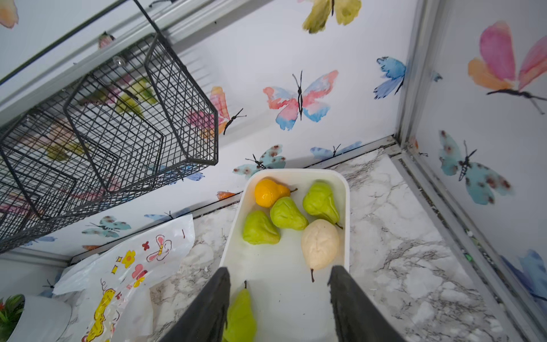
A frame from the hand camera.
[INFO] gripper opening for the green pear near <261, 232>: 2.8 inches
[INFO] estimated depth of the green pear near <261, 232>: 16.5 inches
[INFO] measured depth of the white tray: 14.9 inches
